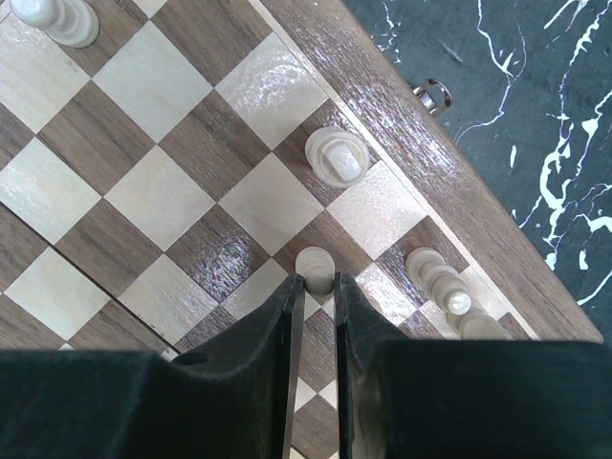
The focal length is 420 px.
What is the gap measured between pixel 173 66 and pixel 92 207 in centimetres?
6.2

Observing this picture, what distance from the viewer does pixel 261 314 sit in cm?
10.5

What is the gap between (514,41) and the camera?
174 millimetres

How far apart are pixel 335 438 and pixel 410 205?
116 mm

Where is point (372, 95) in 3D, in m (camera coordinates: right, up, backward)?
(0.025, 0.051, -0.156)

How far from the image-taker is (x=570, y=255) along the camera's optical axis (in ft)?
0.657

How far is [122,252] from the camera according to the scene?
0.170m

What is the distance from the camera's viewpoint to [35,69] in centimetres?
15.2

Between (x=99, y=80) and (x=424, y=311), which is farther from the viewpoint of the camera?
(x=424, y=311)

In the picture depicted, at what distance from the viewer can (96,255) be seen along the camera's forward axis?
0.557 feet

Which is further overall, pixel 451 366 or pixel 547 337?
pixel 547 337

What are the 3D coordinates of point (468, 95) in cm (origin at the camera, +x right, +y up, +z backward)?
(7.3, 6.0, -18.0)

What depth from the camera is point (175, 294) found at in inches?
6.87

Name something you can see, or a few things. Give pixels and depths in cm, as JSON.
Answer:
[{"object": "light pawn", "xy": [316, 263], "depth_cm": 16.6}]

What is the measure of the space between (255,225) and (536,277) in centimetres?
12.5

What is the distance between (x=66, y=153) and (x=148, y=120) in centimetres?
3.3

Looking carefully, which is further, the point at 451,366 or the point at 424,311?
the point at 424,311

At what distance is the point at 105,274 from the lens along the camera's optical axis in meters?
0.172
